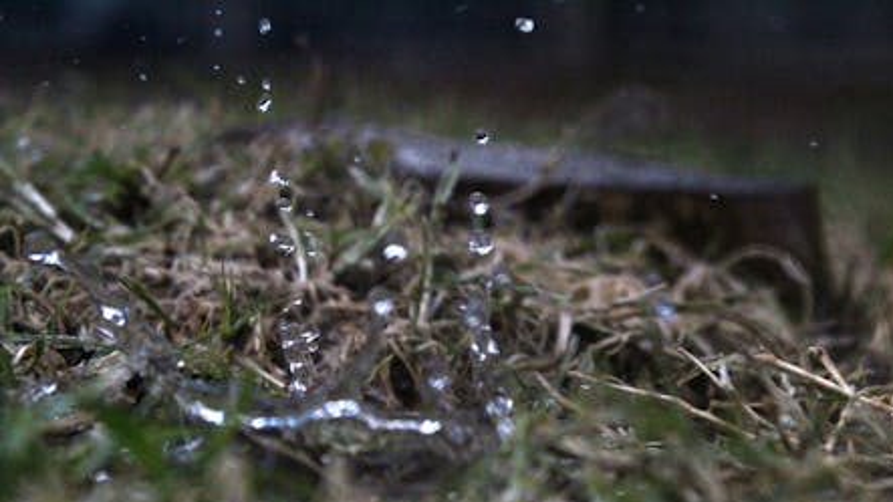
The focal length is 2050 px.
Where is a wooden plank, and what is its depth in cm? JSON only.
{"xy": [623, 194], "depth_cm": 94.0}
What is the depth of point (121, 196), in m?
0.793
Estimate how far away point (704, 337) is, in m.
0.757
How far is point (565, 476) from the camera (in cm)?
54.5
